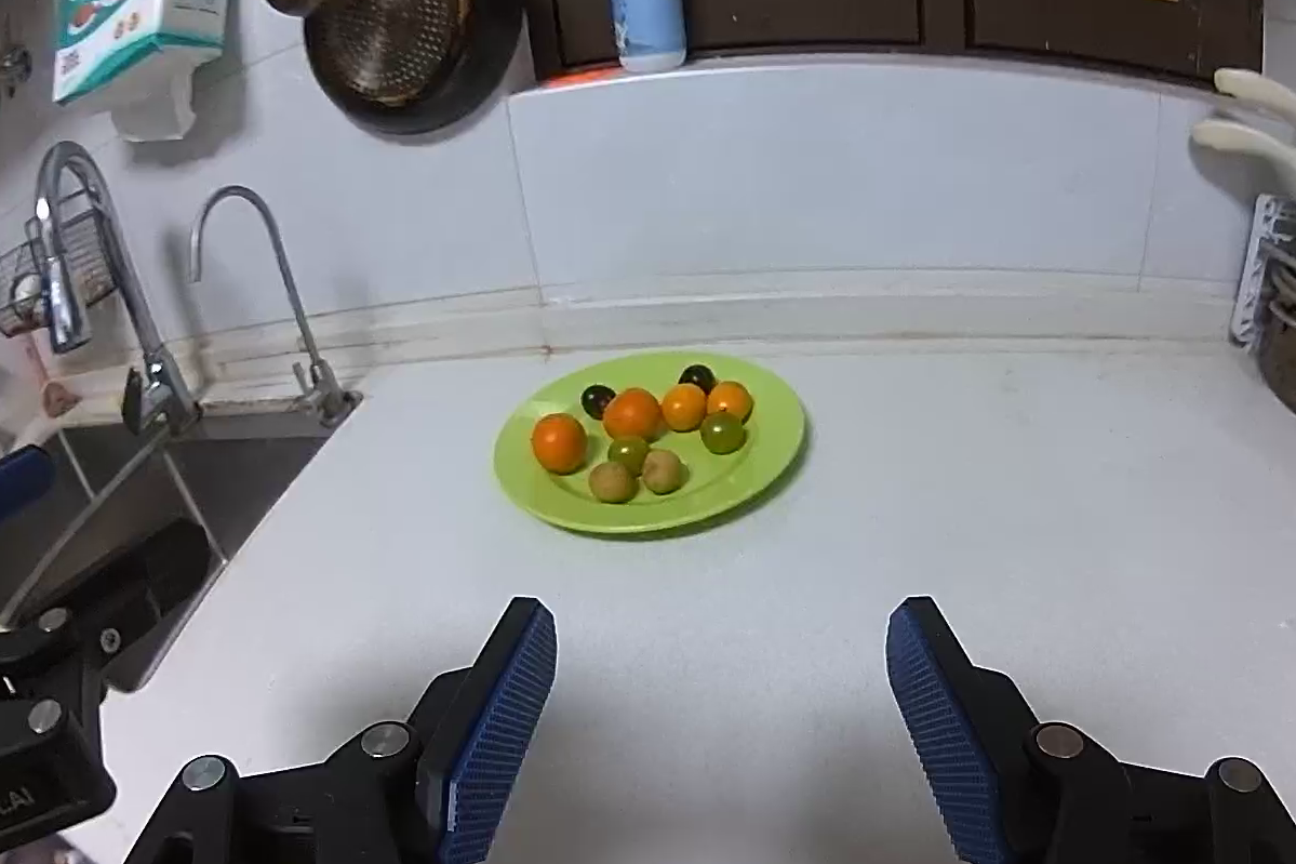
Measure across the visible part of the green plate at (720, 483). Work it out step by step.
Actual size ~ 21.6 cm
Opposite edges: (494, 469), (804, 415)
Size in the image = sqrt((804 - 494)**2 + (469 - 415)**2) = 315 px
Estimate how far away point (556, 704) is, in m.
0.298
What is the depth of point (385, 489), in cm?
45.6
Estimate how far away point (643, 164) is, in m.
0.535
